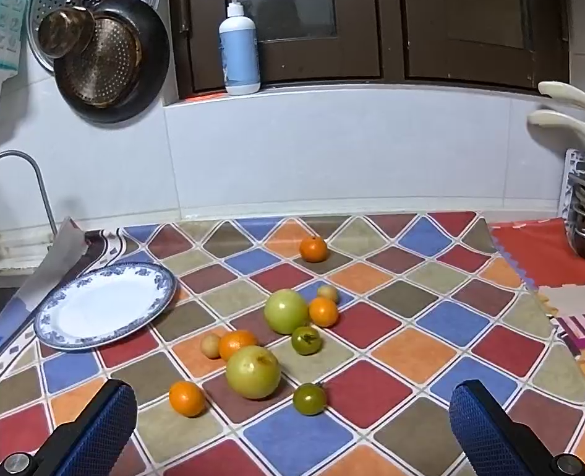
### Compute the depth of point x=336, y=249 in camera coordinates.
0.606m.

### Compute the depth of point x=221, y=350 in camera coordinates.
0.363m.

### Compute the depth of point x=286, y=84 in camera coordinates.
0.636m.

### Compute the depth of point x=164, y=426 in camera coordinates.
0.299m.

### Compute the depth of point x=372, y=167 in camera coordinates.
0.622m.

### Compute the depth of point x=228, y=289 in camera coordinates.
0.516m.

